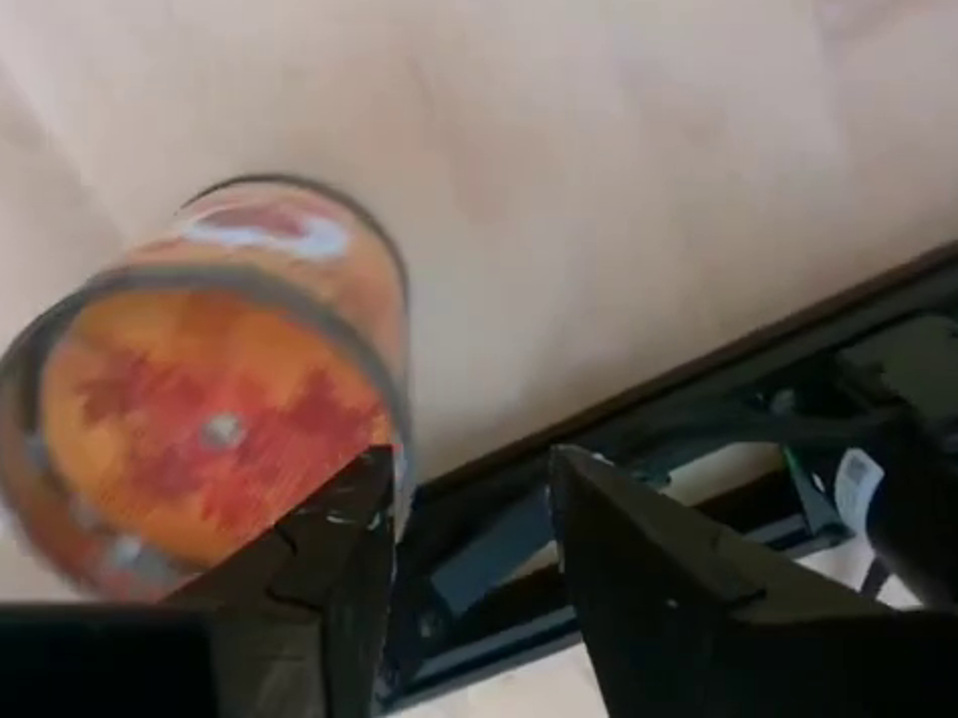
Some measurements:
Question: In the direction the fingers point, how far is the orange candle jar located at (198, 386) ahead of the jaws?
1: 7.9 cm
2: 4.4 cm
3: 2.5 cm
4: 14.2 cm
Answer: 3

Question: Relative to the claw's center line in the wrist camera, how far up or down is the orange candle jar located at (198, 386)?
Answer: up: 0.5 cm

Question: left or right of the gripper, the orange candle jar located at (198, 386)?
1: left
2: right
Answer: 1

